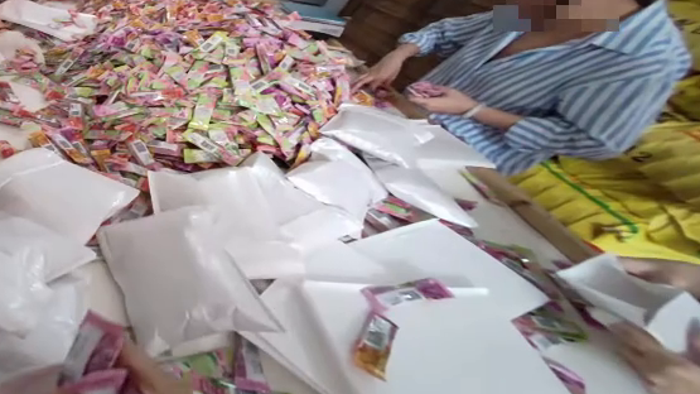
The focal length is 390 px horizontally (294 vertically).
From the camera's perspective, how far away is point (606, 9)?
1.22 meters

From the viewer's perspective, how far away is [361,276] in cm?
67.6

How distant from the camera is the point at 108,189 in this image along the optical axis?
0.49m

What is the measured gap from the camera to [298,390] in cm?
49.7

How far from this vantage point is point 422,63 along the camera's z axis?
2.63 meters

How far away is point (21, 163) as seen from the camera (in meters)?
0.44

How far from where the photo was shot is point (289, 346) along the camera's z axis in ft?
1.72

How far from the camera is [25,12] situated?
0.78 m
